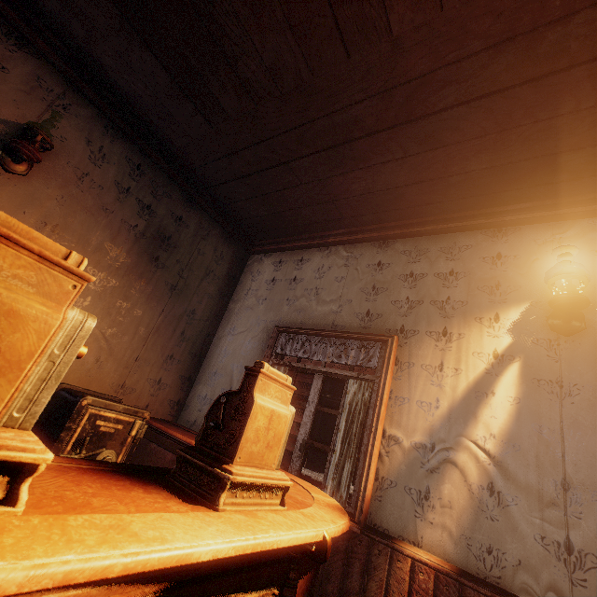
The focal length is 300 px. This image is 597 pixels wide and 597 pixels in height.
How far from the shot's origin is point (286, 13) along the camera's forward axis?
2156 millimetres

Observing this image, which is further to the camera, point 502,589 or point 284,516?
point 502,589

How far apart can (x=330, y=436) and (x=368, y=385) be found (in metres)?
2.17

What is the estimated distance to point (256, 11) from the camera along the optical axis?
86.7 inches

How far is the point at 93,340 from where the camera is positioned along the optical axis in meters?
3.22

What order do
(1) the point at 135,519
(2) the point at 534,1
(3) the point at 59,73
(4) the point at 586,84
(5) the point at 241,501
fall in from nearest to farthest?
1. (1) the point at 135,519
2. (5) the point at 241,501
3. (2) the point at 534,1
4. (4) the point at 586,84
5. (3) the point at 59,73

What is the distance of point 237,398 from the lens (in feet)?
4.74

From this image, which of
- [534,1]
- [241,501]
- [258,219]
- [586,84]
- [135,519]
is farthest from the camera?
[258,219]

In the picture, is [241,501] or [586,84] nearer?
[241,501]

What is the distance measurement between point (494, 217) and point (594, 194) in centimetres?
74

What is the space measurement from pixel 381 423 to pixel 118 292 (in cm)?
313

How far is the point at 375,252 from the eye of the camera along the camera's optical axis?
12.2ft

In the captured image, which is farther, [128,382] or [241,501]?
[128,382]

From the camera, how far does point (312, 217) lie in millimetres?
4062

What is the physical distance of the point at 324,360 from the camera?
3.24 meters

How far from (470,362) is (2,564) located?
2852mm

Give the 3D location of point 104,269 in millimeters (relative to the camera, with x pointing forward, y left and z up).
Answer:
(3293, 2146, 324)

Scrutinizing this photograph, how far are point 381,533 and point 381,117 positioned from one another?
3.39m

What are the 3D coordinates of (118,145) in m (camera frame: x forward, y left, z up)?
(3.41, 2.05, 1.75)

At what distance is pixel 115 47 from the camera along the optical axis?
276cm

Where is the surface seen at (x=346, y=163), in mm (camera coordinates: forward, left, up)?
(3137, -505, 1416)

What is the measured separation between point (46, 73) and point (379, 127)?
3227 millimetres

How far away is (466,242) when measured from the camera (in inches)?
124
